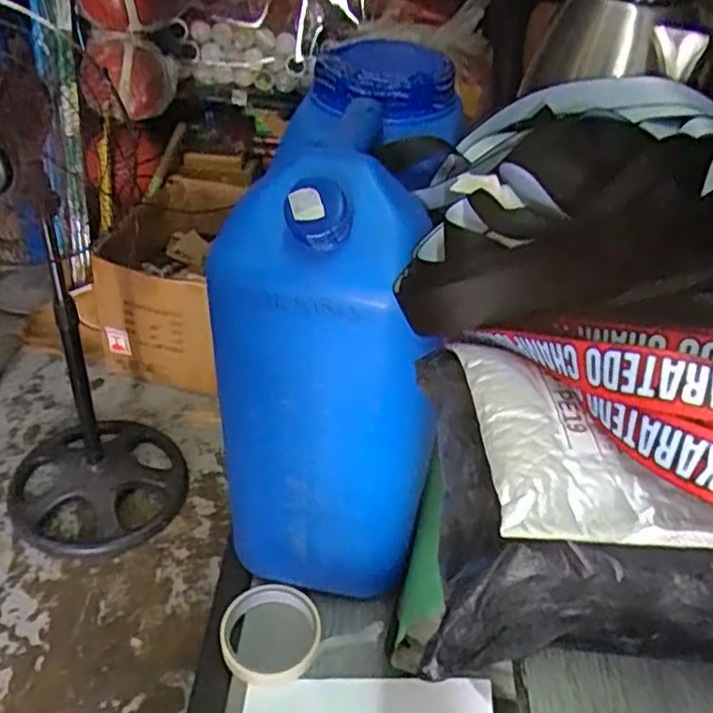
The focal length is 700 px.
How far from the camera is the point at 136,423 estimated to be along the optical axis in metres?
1.953

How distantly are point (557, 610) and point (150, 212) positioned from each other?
6.059ft

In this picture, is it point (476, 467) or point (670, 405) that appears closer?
point (670, 405)

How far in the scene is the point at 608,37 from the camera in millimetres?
565

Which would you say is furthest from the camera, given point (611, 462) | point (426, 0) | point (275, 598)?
point (426, 0)

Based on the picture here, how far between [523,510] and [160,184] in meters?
2.049

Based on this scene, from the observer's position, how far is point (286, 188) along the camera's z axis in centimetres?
42.9

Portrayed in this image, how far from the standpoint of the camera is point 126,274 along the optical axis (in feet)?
6.177

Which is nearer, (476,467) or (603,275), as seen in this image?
(476,467)

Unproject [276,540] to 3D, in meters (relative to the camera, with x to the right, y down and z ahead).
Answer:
(-0.073, 0.167, 0.640)

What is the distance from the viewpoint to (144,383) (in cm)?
202.6

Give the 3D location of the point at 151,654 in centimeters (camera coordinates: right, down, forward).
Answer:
(-41.7, 60.6, 143.5)

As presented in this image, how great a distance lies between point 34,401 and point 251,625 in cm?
152.3

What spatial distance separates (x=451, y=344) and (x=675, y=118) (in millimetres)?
276

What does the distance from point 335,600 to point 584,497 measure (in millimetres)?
438

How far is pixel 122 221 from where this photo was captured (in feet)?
6.793

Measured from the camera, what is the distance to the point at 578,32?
57.1cm

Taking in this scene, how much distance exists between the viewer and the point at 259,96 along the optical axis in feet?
6.627

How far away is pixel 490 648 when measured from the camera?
316mm

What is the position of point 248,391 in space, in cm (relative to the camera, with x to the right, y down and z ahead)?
(-8.3, 2.7, 54.2)

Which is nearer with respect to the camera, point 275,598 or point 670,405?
point 670,405

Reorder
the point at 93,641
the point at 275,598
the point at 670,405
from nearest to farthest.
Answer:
the point at 670,405 < the point at 275,598 < the point at 93,641

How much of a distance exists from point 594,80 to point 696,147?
0.389ft
